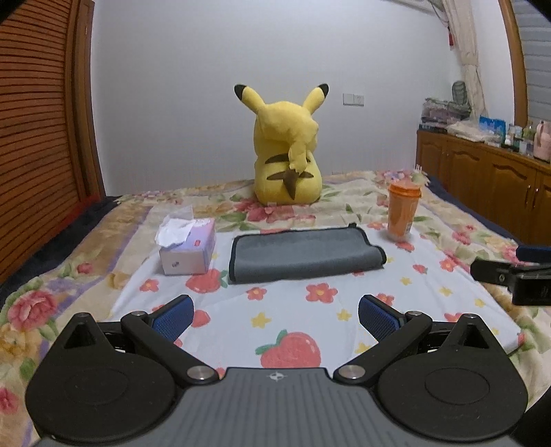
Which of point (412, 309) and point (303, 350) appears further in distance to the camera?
point (412, 309)

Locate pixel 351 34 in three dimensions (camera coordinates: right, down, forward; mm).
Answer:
(564, -1561, 1435)

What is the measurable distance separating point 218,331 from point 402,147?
211.4 cm

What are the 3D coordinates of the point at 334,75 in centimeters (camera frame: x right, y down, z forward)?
(41.7, -120.6, 159.0)

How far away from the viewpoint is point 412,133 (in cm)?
183.5

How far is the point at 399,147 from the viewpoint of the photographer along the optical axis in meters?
1.885

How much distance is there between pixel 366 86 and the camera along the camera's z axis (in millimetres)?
1641

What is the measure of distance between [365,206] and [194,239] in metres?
0.598

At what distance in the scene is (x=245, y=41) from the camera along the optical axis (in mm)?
1411

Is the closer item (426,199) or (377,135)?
(426,199)

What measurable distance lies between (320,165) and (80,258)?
5.671 feet

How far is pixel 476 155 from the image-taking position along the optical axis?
1.215 meters

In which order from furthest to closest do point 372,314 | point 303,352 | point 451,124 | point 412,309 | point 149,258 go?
point 451,124, point 149,258, point 412,309, point 303,352, point 372,314

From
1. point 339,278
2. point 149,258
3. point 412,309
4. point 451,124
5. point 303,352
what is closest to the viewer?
point 303,352

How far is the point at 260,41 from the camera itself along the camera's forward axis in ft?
4.662

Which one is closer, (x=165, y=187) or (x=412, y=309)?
(x=412, y=309)

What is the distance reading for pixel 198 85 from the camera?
59.67 inches

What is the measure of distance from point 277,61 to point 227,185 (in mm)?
1126

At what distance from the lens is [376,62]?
154.9 cm

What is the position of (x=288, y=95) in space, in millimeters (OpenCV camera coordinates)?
(78, -1024, 1636)

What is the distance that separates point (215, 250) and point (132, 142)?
62.96 inches

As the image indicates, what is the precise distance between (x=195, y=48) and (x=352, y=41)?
1167mm

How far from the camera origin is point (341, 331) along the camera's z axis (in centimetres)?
34.6
